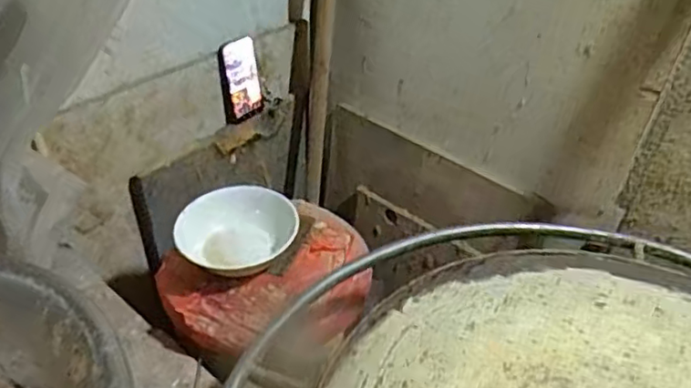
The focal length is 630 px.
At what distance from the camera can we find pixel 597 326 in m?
0.719

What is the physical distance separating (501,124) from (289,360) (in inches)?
22.60

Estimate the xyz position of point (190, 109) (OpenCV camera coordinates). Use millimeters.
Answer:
(-287, -156, 1161)

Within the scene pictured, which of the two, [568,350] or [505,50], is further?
[505,50]

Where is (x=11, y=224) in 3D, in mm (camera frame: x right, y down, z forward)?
(-478, 44, 899)

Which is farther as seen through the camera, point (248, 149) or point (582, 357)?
point (248, 149)

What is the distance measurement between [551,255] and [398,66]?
554mm

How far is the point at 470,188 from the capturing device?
4.046ft

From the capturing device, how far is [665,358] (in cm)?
68.7

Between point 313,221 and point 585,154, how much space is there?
46.9cm

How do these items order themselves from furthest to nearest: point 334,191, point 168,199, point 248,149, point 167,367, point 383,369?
1. point 334,191
2. point 248,149
3. point 168,199
4. point 167,367
5. point 383,369

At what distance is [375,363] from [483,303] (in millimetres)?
161

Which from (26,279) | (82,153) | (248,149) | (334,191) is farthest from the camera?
(334,191)

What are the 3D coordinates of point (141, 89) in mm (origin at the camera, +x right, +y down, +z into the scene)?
(-348, -178, 1073)

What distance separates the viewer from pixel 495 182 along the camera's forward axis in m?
1.197

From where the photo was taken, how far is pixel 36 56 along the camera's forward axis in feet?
2.891

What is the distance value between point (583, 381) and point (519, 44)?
2.007ft

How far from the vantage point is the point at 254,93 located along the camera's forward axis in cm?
125.2

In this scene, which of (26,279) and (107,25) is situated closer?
(26,279)

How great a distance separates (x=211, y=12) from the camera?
3.711 ft

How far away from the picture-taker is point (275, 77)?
4.221ft

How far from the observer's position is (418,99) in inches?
48.95

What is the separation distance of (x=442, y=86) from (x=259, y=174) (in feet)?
1.391
